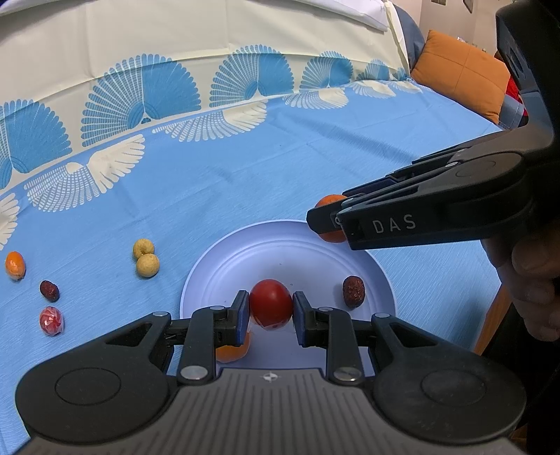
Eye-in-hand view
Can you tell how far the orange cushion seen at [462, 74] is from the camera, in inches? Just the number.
33.5
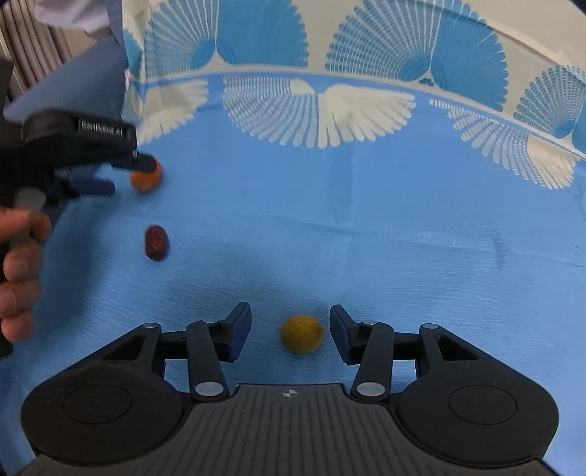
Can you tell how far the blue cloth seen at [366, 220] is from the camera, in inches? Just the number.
8.9
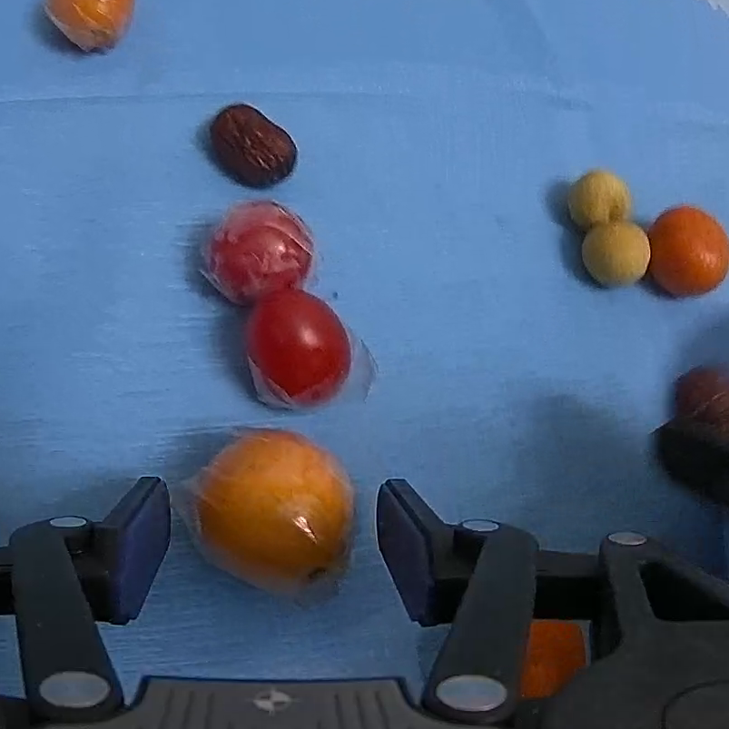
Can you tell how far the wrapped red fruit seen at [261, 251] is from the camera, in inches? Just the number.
7.7
